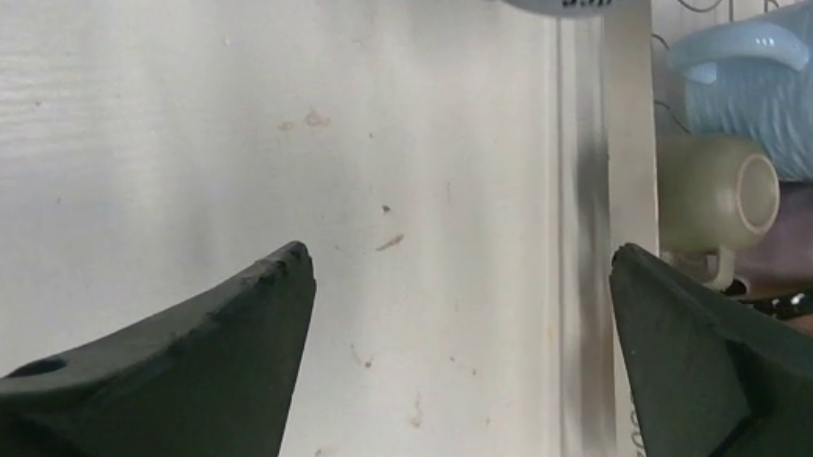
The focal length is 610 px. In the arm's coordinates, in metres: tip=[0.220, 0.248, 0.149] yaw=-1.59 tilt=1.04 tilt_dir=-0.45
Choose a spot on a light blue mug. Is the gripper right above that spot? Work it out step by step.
Light blue mug: pixel (807, 78)
Going straight down, the gripper lands at: (284, 229)
Error right in the picture: about 0.211 m
Error up in the picture: about 0.070 m
Picture right, in the arm's axes = (cos(yaw), sin(yaw)) = (cos(-1.59), sin(-1.59)) = (-0.019, -1.000)
Picture up, in the arm's axes = (-sin(yaw), cos(yaw)) = (1.000, -0.019)
Move = error right * picture right + error up * picture up = 0.211 * (-0.019, -1.000) + 0.070 * (1.000, -0.019) = (0.066, -0.212) m
Goal = tip + move = (0.220, 0.248) + (0.066, -0.212) = (0.286, 0.036) m
Length of the move = sqrt(0.066^2 + (-0.212)^2) = 0.222 m
Lined up (within 0.02 m)? 0.222 >= 0.02, so no
